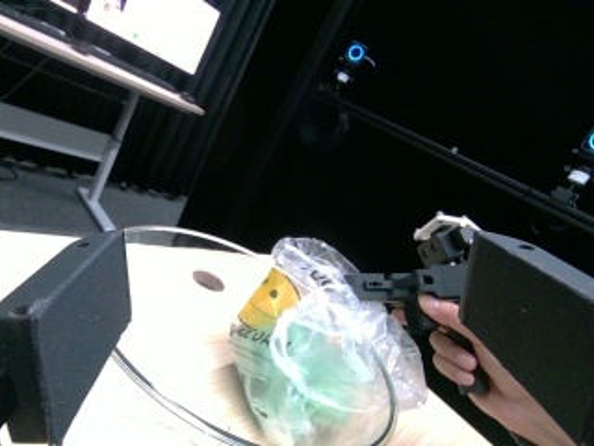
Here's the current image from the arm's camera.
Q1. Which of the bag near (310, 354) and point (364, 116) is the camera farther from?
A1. Point (364, 116).

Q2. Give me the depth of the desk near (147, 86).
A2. 175 centimetres.

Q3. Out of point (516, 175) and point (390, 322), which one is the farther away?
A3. Point (516, 175).

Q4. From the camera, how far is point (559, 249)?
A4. 118 centimetres.

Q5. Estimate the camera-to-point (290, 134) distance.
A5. 179 centimetres.

